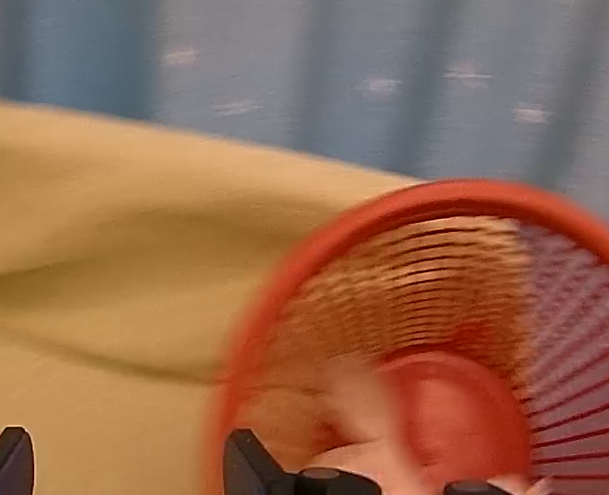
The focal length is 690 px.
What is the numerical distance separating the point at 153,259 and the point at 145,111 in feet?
0.474

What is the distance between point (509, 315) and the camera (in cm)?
37.6

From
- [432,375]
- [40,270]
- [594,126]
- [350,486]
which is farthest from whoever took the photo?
[594,126]

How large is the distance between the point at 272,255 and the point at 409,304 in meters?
0.135

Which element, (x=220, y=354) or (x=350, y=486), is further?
(x=220, y=354)

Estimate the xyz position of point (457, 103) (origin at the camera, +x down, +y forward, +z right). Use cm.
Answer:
(-12.4, 59.3, 14.0)

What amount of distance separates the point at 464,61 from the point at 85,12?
1.103ft

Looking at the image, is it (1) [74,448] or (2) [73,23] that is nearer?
(1) [74,448]

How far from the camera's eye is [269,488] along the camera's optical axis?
3.88 inches

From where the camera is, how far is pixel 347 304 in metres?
0.356

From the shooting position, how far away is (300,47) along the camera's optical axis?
0.549m

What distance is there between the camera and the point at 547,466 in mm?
365

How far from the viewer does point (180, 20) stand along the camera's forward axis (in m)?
0.511

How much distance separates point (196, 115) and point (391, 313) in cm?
26.2

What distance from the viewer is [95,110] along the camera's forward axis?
0.610m

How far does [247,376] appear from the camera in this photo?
28.2 centimetres

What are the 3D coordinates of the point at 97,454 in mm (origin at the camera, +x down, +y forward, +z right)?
(137, 423, -131)

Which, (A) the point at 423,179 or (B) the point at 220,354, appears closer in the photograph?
(B) the point at 220,354

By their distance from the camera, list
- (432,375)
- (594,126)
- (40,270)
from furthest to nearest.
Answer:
(594,126) → (40,270) → (432,375)

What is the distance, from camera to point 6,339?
0.499m

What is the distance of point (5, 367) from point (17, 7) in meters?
0.328

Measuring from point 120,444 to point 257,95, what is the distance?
11.64 inches

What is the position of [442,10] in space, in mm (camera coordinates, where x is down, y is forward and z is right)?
(-201, 567, 127)
